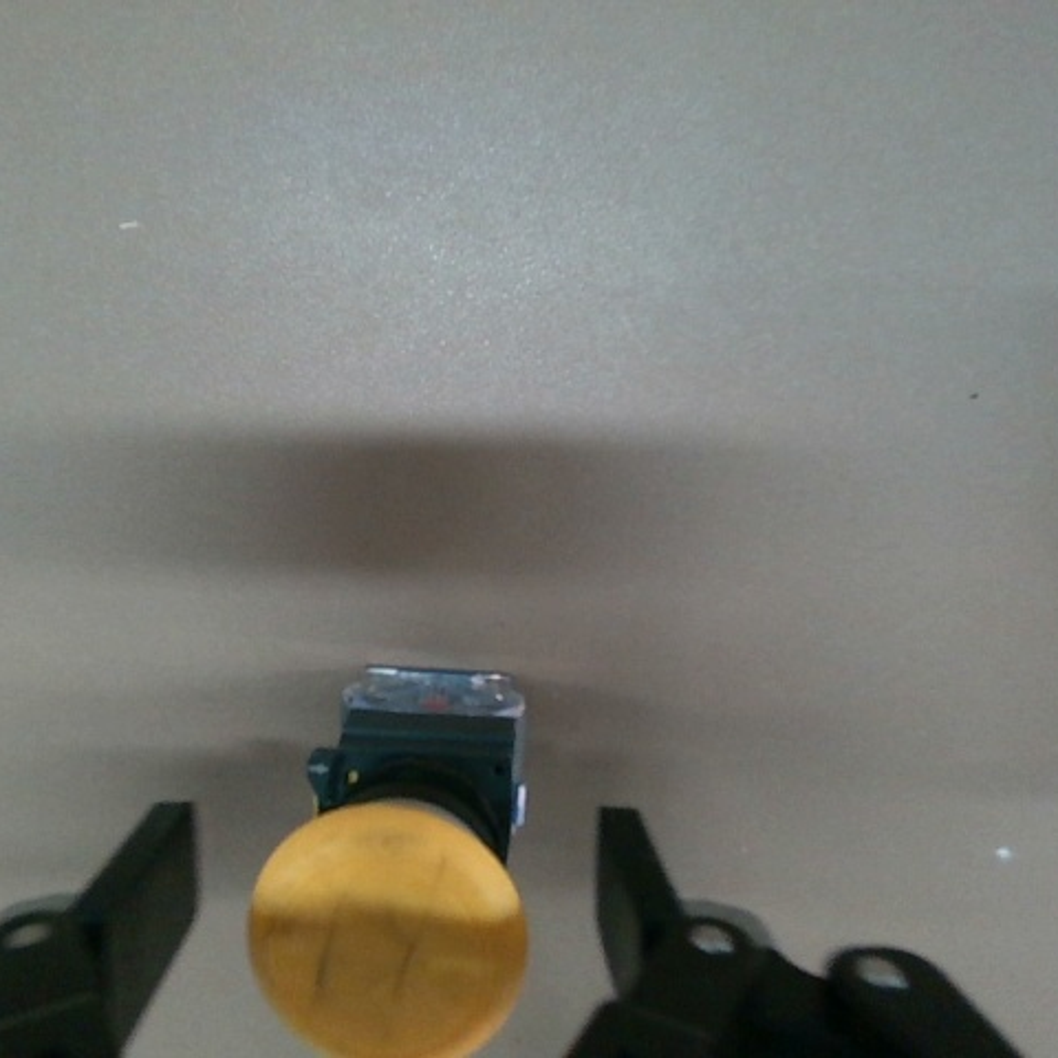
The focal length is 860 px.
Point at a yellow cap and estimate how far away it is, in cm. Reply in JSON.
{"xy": [389, 924], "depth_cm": 11.2}
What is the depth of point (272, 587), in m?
0.186
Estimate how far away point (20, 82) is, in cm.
16.8
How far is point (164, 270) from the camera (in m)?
0.175
